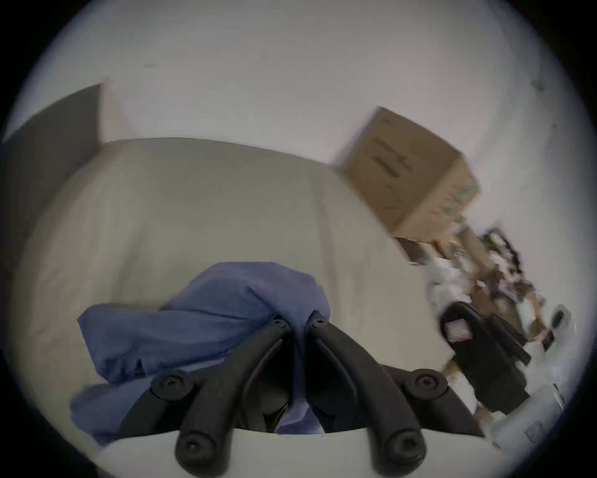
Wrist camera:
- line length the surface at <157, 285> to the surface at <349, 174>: 1.070 meters
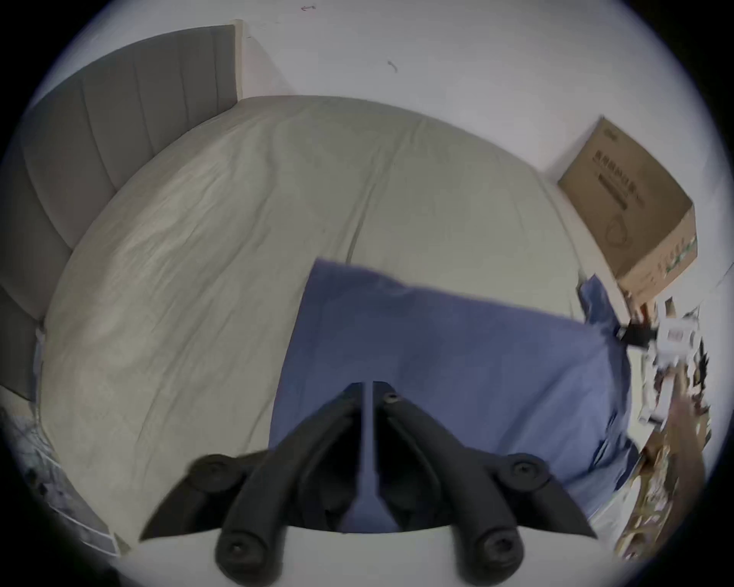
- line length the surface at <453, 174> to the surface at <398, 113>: 0.417 meters
